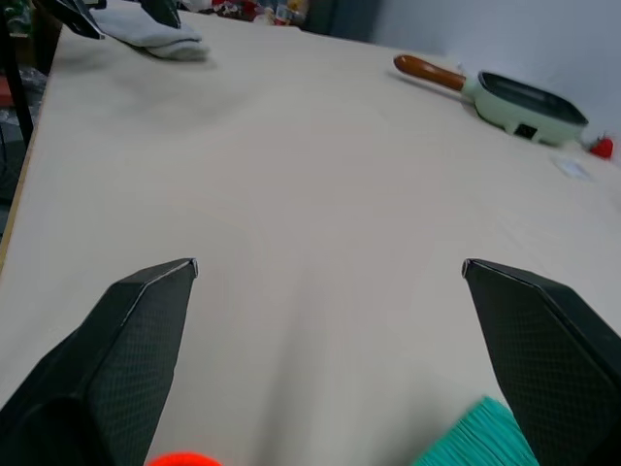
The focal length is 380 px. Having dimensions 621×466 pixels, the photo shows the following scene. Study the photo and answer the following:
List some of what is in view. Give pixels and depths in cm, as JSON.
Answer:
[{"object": "socks", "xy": [154, 38], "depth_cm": 46.6}]

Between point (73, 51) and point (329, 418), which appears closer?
point (329, 418)

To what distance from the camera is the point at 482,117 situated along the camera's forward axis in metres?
0.634

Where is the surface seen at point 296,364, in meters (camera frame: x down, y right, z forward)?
(0.070, -0.008, 0.196)

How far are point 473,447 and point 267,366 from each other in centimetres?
9.9

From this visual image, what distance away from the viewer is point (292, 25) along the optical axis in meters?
1.104

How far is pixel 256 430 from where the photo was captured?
166 mm

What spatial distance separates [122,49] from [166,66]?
6.5cm

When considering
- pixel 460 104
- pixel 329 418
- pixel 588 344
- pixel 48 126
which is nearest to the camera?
pixel 588 344

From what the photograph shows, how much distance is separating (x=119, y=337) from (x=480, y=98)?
2.264ft

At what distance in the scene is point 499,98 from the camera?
0.594m

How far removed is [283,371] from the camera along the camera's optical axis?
0.628 feet

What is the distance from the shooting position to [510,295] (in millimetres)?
81

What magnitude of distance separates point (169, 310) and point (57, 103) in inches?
14.04

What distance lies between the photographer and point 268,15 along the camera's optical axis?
124.5cm

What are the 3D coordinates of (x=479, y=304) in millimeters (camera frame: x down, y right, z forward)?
(19, 43, 97)

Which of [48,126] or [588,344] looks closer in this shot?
[588,344]

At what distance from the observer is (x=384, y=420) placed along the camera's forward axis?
0.595 feet
